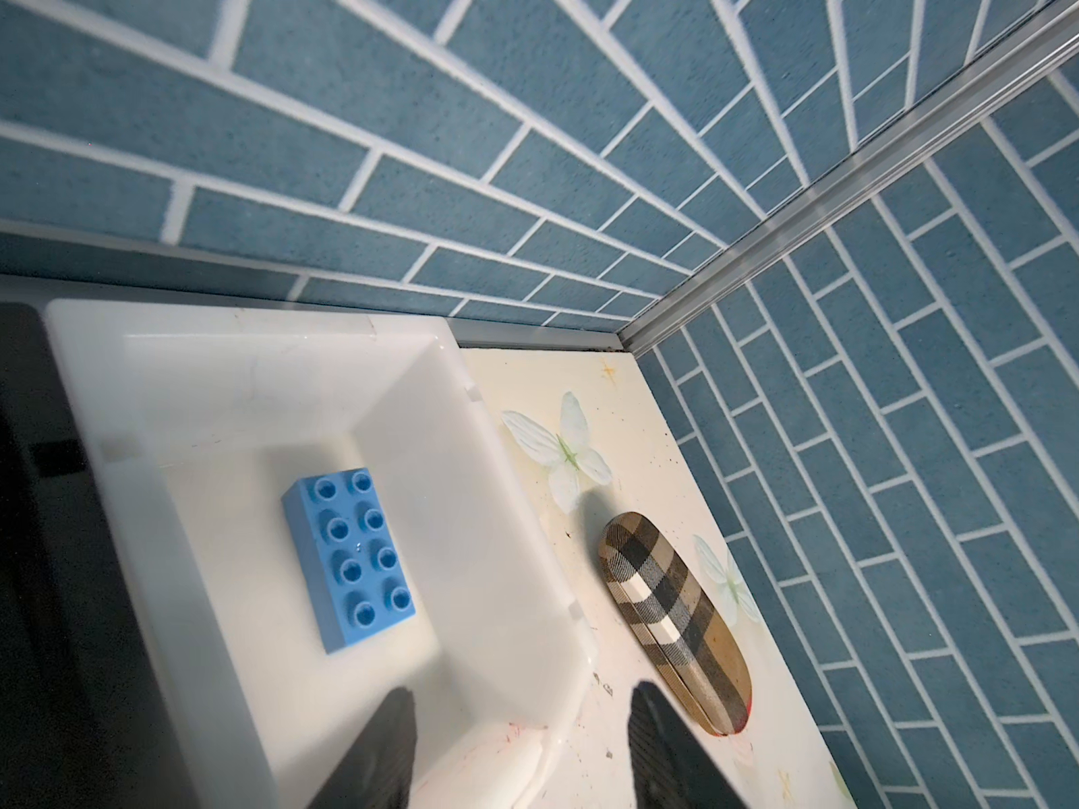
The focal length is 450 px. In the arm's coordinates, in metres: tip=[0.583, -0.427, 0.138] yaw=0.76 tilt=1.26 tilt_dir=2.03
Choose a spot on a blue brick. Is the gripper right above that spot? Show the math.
Blue brick: pixel (359, 594)
Spot straight below the gripper: (305, 743)
Offset right in the image ≈ 0.000 m
Offset up in the image ≈ 0.045 m
Image right, in the arm's axes = (cos(yaw), sin(yaw)) = (cos(0.76), sin(0.76)) = (0.725, 0.689)
Image up, in the arm's axes = (-sin(yaw), cos(yaw)) = (-0.689, 0.725)
Move = offset right * image right + offset up * image up = 0.000 * (0.725, 0.689) + 0.045 * (-0.689, 0.725) = (-0.031, 0.033) m
Goal = tip + move = (0.583, -0.427) + (-0.031, 0.033) = (0.552, -0.394) m
Length of the move = sqrt((-0.031)^2 + 0.033^2) = 0.045 m
Lined up (within 0.02 m)? 0.045 >= 0.02, so no
